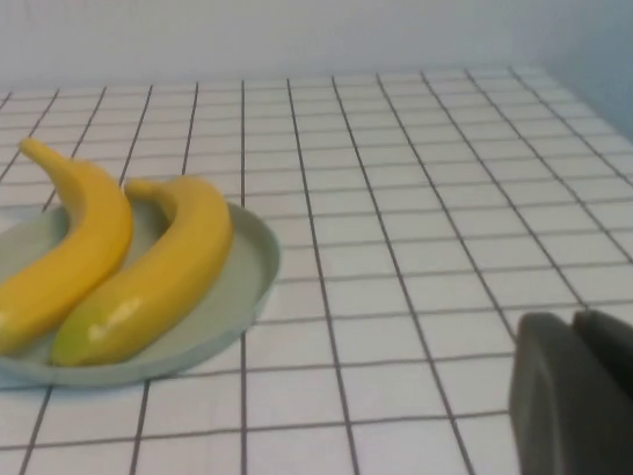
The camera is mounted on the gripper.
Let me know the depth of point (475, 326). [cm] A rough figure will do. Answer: 40 cm
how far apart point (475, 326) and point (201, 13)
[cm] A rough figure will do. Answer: 50 cm
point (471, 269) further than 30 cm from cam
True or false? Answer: true
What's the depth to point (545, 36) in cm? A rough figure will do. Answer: 80 cm
